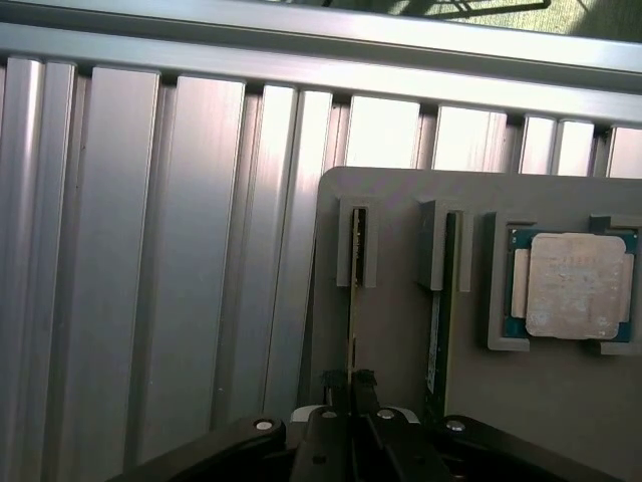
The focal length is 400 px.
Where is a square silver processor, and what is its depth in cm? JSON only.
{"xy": [572, 287], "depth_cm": 16.0}
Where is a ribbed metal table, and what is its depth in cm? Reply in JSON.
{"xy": [150, 251], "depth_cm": 18.3}
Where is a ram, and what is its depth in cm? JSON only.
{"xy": [353, 301], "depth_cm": 15.8}
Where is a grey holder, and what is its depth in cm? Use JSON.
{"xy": [401, 201], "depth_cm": 17.3}
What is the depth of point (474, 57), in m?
0.177
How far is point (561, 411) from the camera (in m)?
0.175
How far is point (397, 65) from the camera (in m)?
0.181
